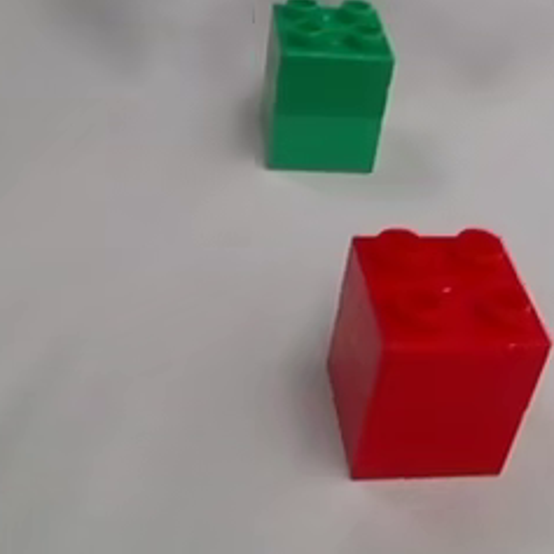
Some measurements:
> The green cube near <330, 64>: how wide? Roughly is fine. Tell me briefly.
The width of the green cube near <330, 64> is 3 cm.
> The studded red cube near <438, 351> and the green cube near <330, 64>: which is further from the camera? Use a full sentence.
Of the studded red cube near <438, 351> and the green cube near <330, 64>, the camera is farther from the green cube.
